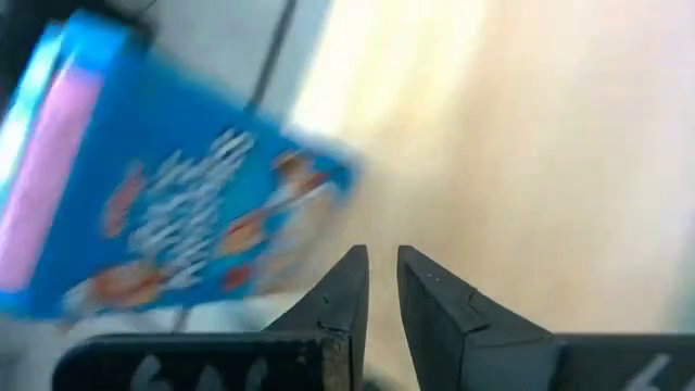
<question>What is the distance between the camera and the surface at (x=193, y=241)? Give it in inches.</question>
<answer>4.8 inches from the camera.</answer>
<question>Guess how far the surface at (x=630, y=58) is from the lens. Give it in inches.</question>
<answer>5.5 inches or so.</answer>
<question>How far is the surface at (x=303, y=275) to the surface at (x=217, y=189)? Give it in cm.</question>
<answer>Straight line: 7.8 centimetres.</answer>
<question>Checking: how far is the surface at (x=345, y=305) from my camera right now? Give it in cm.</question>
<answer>The depth is 6.8 centimetres.</answer>
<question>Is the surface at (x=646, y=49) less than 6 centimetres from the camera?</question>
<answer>nope</answer>
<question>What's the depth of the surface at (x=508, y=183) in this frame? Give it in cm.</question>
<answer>Depth: 15.2 centimetres.</answer>
